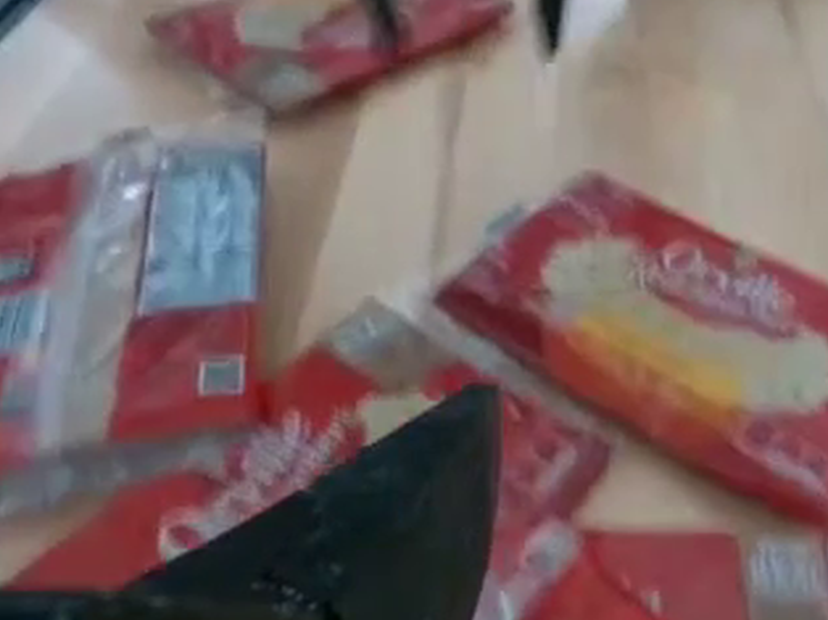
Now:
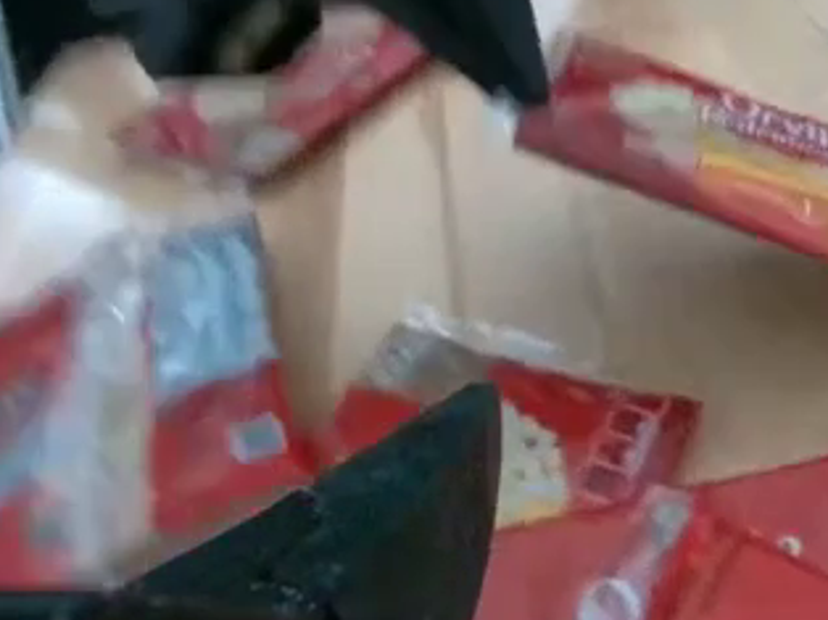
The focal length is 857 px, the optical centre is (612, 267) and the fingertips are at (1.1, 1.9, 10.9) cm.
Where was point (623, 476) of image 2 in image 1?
[532, 499]
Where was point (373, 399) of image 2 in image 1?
[330, 365]
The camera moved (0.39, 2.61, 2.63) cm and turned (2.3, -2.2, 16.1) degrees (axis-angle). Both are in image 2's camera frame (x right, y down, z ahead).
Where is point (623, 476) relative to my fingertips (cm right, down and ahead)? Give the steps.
Match in image 1: (532, 499)
Lens distortion: small
Without the rotation = (532, 499) rotated by (-2.3, 2.2, -16.1) degrees = (637, 544)
Shift in y = 544 - 476 = 68 px
Pixels from centre = 544 - 267 = 277 px
Depth = (focal length * move down - pixels from centre * move ahead) / shift = (857 * 2.61 - 277 * 2.63) / 68 = (2236.77 - 728.51) / 68 = 1508.26 / 68 = 22.2 cm
Right of the camera = (x - centre x) * depth / focal length = (623 - 612) * 22.2 / 857 = 0.3 cm
Down from the camera = (y - centre y) * depth / focal length = (476 - 267) * 22.2 / 857 = 5.4 cm
From the fingertips = (right, down, depth) - fingertips = (0.3, 5.4, 22.2) - (1.1, 1.9, 10.9) = (-0.8, 3.5, 11.3) cm
Between the fingers? no
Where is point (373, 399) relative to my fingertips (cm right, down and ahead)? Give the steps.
Match in image 1: (330, 365)
Lens distortion: small
Without the rotation = (330, 365) rotated by (-2.3, 2.2, -16.1) degrees = (406, 468)
Shift in y = 468 - 399 = 69 px
Pixels from centre = 468 - 267 = 201 px
Depth = (focal length * move down - pixels from centre * move ahead) / shift = (857 * 2.61 - 201 * 2.63) / 69 = (2236.77 - 528.63) / 69 = 1708.14 / 69 = 24.8 cm
Right of the camera = (x - centre x) * depth / focal length = (373 - 612) * 24.8 / 857 = -6.9 cm
Down from the camera = (y - centre y) * depth / focal length = (399 - 267) * 24.8 / 857 = 3.8 cm
From the fingertips = (right, down, depth) - fingertips = (-6.9, 3.8, 24.8) - (1.1, 1.9, 10.9) = (-8.0, 1.9, 13.9) cm
Between the fingers? no
